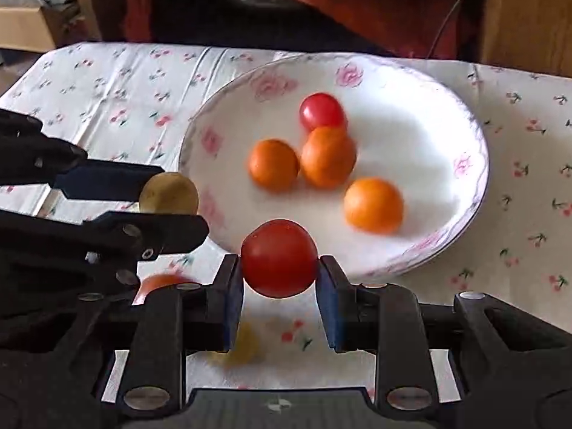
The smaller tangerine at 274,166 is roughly 3 cm across.
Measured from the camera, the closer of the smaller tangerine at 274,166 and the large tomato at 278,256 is the large tomato.
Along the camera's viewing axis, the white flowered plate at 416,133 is 29 cm out.
